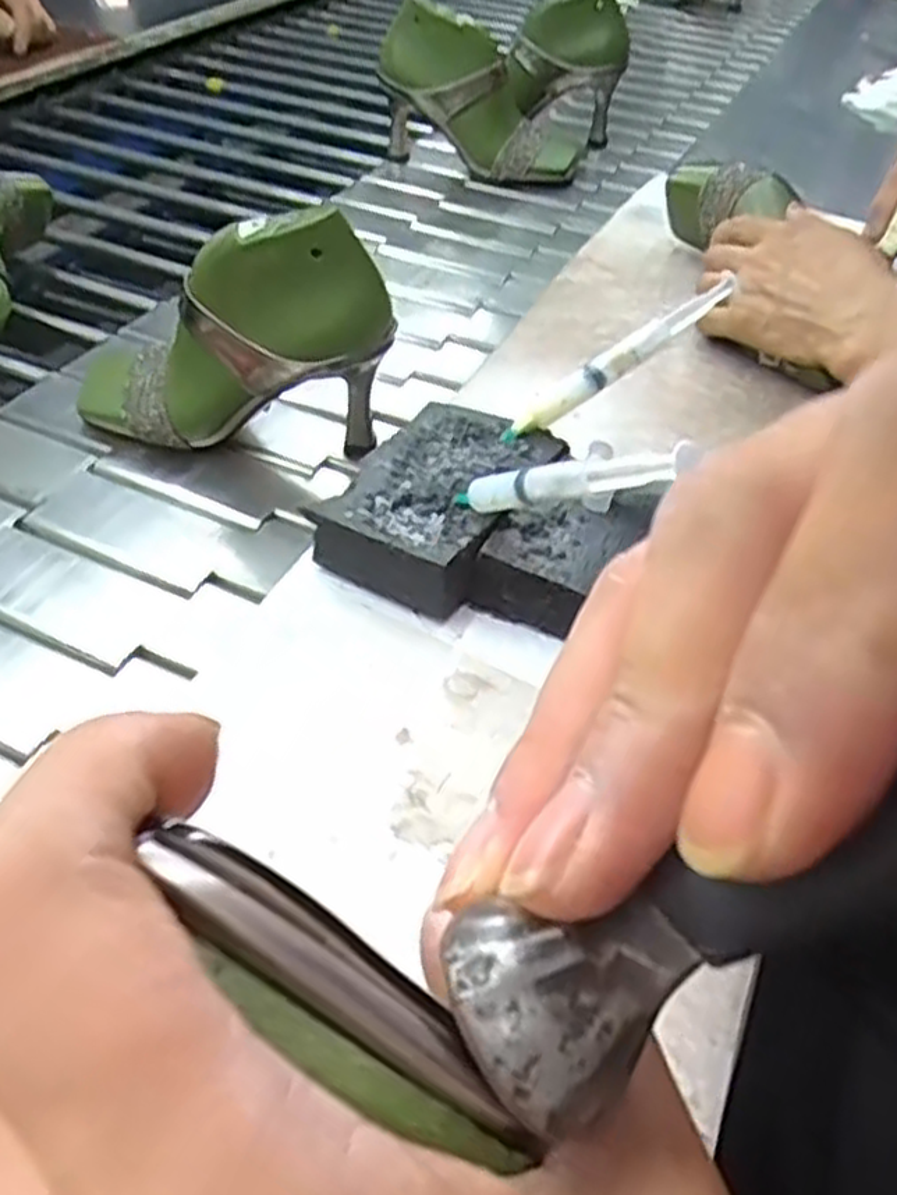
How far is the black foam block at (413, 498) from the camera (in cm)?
48.7
